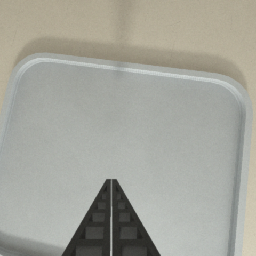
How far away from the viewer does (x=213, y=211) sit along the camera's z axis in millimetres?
182

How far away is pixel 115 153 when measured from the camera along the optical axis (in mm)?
183

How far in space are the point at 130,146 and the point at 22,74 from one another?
0.602ft

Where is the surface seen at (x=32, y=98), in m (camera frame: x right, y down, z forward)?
(-0.134, -0.042, 0.185)

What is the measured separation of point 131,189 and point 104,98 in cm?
12.2

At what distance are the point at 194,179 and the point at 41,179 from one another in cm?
19.4

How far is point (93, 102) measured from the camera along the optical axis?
0.617 ft

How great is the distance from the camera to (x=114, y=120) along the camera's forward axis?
187 mm

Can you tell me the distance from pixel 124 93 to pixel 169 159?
4.07 inches

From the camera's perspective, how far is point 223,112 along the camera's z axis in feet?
0.64

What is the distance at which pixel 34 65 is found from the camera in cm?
18.9

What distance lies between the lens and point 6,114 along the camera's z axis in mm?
172

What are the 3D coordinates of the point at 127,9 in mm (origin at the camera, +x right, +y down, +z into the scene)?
(-3, -172, 207)

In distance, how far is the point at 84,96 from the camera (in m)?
0.19
